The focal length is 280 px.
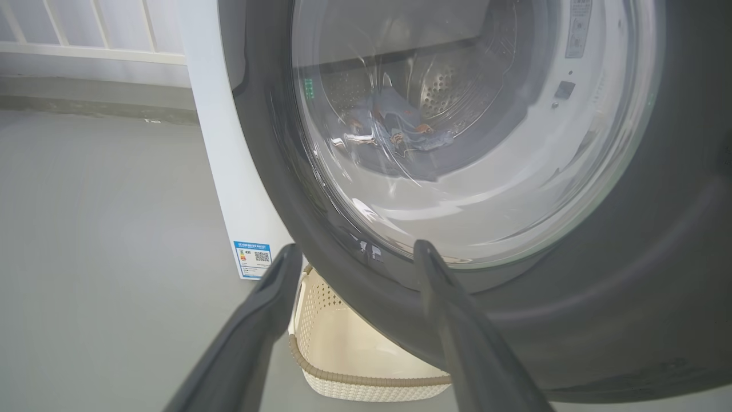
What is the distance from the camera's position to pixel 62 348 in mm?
452

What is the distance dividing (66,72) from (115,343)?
1.463 m

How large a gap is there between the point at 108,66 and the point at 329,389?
5.335 feet

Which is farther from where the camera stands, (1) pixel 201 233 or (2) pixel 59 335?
(1) pixel 201 233

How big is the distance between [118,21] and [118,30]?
0.115 ft

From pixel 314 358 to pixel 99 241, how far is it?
1.958 ft

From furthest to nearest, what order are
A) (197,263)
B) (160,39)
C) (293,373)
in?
(160,39) > (197,263) > (293,373)

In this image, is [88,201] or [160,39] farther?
[160,39]

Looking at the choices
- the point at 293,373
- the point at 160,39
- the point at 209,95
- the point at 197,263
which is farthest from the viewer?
the point at 160,39

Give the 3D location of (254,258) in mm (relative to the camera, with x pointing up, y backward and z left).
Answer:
(-119, -552, 223)

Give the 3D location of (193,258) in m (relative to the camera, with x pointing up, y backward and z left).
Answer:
(-0.138, -0.643, 0.405)

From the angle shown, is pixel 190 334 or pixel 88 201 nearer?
pixel 190 334

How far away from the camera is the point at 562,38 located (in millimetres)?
346

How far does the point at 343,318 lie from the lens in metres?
0.578

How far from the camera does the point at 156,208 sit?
2.510ft

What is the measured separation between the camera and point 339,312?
1.915ft

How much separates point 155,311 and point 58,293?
212 millimetres

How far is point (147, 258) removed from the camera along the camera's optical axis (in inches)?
24.64

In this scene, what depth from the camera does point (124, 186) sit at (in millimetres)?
825

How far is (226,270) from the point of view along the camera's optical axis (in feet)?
2.051

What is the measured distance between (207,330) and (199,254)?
0.203 metres

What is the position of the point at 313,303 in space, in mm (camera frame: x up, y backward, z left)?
(-198, -531, 104)

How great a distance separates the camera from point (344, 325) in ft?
1.865
